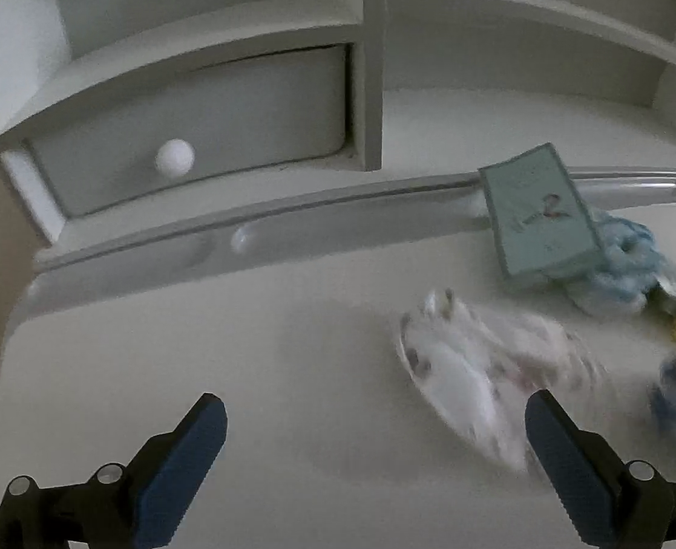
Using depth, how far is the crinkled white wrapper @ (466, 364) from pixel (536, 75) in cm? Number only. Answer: 37.8
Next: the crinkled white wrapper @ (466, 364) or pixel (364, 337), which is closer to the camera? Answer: crinkled white wrapper @ (466, 364)
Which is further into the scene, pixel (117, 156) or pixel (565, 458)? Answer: pixel (117, 156)
